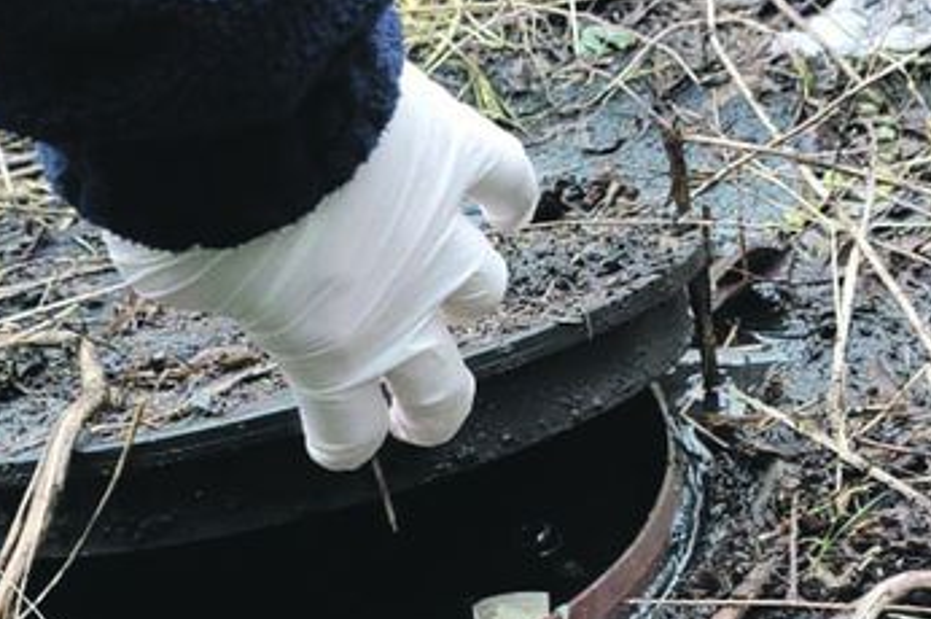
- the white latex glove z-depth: 855 millimetres
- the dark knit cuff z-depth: 778 millimetres
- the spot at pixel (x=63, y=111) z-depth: 721 millimetres
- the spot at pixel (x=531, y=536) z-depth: 1200 millimetres
